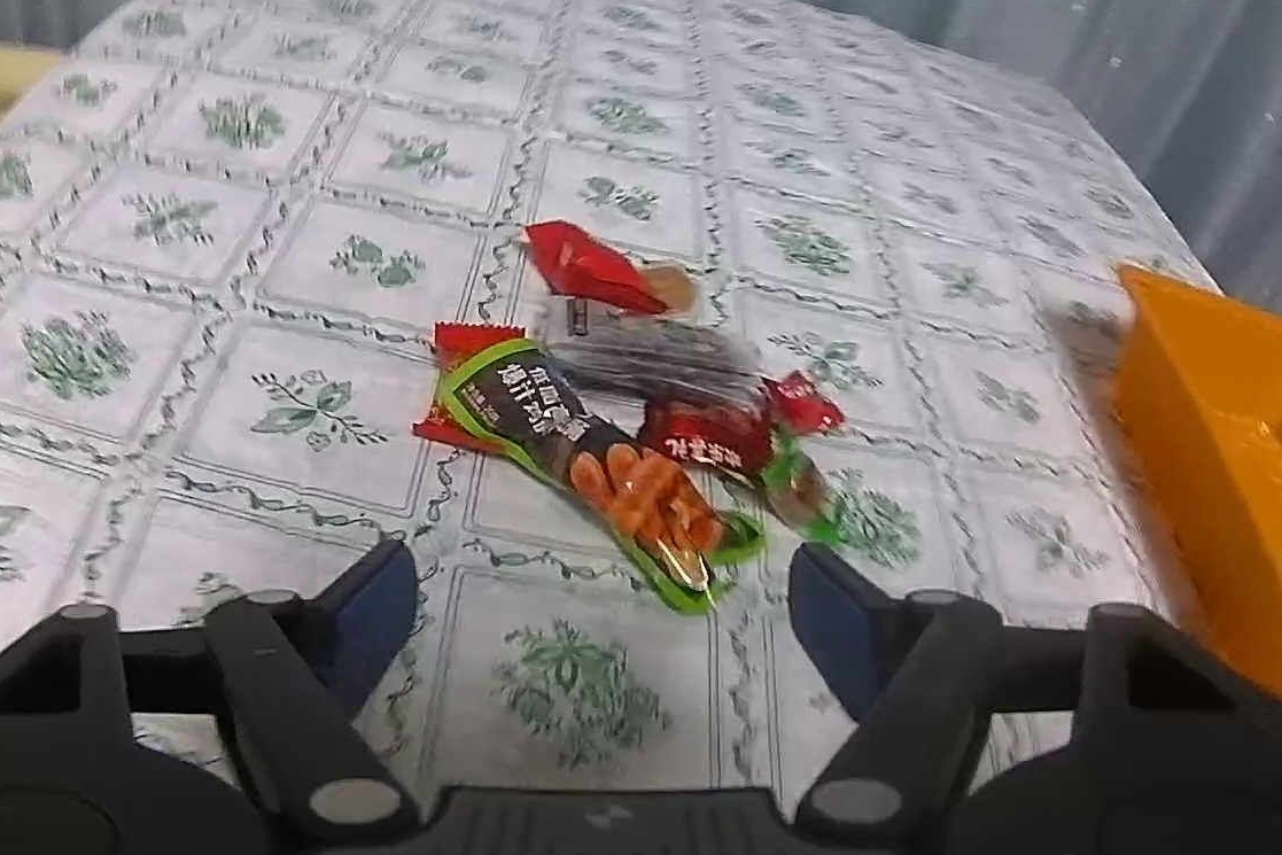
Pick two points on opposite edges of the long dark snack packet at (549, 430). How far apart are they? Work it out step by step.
Physical size ≈ 12.4 cm
Opposite edges: (435, 338), (708, 560)
Size in pixels = √((708 - 435)² + (560 - 338)²) = 352 px
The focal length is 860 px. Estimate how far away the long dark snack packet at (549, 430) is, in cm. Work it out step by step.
Depth = focal length × physical size / size in pixels = 860 × 12.4 / 352 = 30.3 cm
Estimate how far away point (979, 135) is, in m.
0.628
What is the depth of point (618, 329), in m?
0.325
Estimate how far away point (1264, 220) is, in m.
1.028
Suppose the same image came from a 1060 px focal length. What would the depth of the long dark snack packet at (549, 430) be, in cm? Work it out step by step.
Depth = focal length × physical size / size in pixels = 1060 × 12.4 / 352 = 37.3 cm
